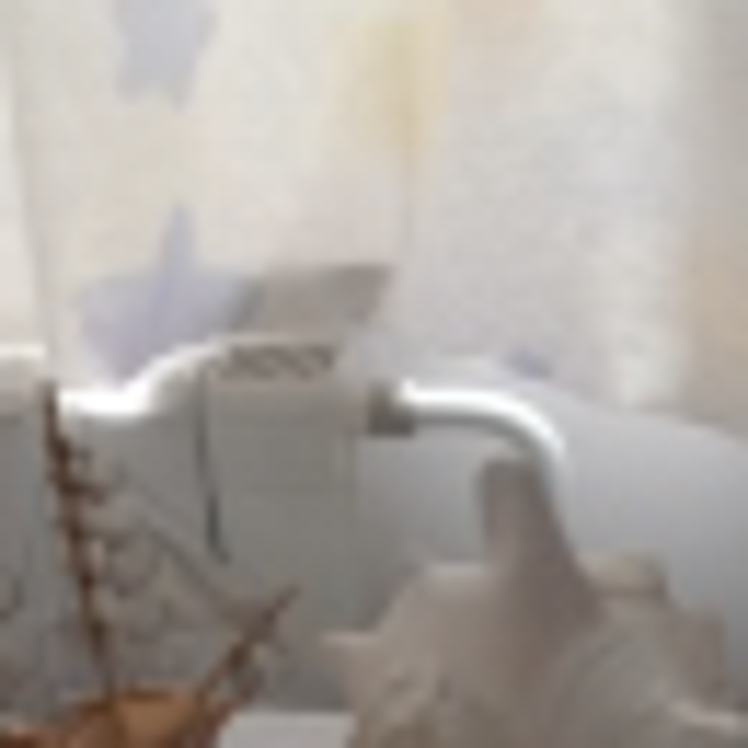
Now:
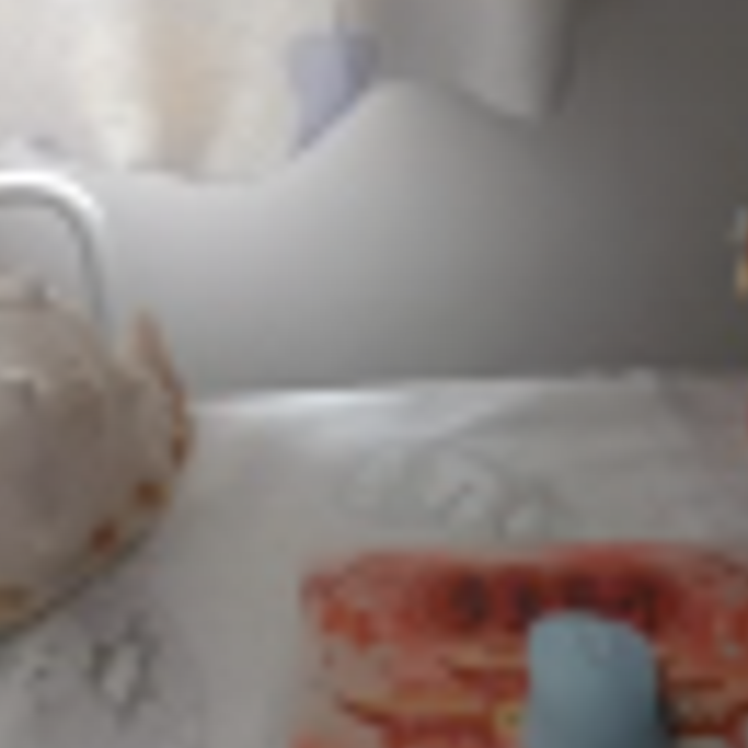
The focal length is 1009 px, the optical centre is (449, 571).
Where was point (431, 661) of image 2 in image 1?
out of view
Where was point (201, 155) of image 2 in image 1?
out of view
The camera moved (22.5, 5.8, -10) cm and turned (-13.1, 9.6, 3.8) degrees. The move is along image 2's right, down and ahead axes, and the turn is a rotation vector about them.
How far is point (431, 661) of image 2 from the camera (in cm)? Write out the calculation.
Same point in image 1: out of view, so can't triangulate
Estimated depth ≈ 48.6 cm
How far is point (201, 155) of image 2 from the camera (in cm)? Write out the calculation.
Same point in image 1: out of view, so can't triangulate
Estimated depth ≈ 59.6 cm
